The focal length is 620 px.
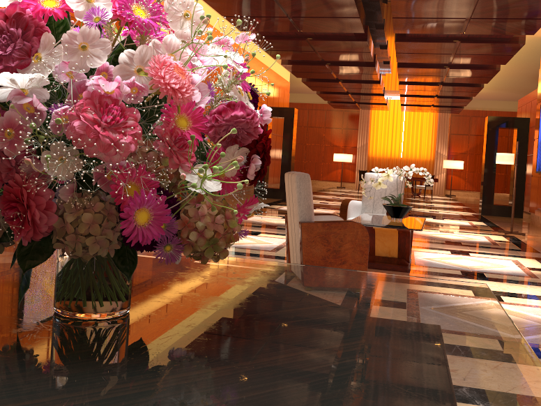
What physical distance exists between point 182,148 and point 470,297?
924 millimetres

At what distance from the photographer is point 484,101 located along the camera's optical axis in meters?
26.5

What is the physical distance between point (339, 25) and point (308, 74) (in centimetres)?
587

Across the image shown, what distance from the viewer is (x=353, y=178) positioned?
91.5ft

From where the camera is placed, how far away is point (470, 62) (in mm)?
12507

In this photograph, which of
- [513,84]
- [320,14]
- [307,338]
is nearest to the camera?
[307,338]

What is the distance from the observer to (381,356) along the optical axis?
1027 mm

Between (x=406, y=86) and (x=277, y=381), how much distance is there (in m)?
16.6

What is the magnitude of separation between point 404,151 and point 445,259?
2030 centimetres

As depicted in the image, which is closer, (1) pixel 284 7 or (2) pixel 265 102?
(1) pixel 284 7

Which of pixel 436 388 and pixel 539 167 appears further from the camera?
pixel 539 167

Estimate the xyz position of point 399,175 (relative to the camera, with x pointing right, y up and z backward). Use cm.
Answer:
(140, 30, -675)

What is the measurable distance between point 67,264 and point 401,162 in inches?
1067

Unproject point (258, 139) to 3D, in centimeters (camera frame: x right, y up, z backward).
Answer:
(-2, 11, -108)

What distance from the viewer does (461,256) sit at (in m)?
7.86

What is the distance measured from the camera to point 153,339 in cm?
103

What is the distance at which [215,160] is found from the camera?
1077mm

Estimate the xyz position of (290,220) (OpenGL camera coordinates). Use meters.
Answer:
(0.17, -0.15, -5.39)

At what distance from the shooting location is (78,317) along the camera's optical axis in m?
1.11

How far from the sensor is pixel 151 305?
49.4 inches

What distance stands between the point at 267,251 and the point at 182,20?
6.20 meters

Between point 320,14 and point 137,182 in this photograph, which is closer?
point 137,182

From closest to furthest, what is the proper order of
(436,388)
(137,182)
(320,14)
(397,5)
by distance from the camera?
(436,388)
(137,182)
(397,5)
(320,14)
